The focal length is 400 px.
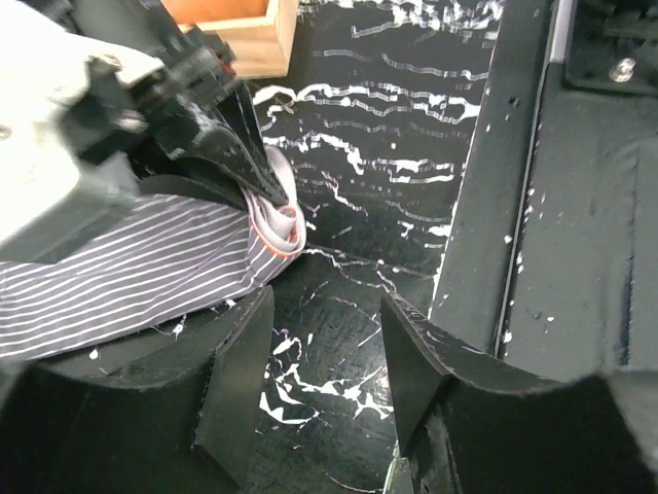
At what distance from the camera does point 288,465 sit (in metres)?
0.212

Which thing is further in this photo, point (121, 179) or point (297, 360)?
point (297, 360)

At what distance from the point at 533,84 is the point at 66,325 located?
38.3 cm

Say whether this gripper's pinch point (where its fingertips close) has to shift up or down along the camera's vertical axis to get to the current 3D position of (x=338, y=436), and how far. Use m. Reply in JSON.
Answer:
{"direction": "down", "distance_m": 0.081}

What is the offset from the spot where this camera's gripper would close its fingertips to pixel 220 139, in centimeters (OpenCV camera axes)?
(-4.5, -6.7, 2.1)

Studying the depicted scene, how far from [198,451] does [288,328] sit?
0.575ft

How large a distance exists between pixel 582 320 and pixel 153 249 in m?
0.268

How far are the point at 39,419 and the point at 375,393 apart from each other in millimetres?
203

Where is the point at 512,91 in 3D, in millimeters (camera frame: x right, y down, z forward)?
(142, -125, 310)

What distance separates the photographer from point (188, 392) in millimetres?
65

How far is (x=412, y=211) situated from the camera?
0.268 metres

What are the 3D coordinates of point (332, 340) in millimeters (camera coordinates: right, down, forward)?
(1, 53, 239)

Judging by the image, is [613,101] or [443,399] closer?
[443,399]

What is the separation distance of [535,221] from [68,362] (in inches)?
12.28

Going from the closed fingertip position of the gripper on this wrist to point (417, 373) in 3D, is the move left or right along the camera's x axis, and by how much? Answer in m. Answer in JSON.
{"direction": "right", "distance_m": 0.023}

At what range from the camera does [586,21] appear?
30.9 cm

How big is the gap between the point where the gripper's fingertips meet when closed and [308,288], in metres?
0.107

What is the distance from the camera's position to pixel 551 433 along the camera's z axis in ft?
0.150

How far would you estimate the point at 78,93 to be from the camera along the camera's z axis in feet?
0.323

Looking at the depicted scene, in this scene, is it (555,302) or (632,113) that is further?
(632,113)

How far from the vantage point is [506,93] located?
1.014ft

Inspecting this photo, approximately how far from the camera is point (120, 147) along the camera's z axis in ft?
0.348

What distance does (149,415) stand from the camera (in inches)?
2.00

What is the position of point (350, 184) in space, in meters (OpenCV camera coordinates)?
(0.014, -0.047, 0.285)

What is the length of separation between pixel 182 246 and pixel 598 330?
25.7 cm

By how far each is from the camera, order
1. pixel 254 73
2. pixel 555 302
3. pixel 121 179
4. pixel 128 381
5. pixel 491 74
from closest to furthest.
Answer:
pixel 128 381 → pixel 121 179 → pixel 555 302 → pixel 491 74 → pixel 254 73

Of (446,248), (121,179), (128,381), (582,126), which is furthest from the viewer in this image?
(582,126)
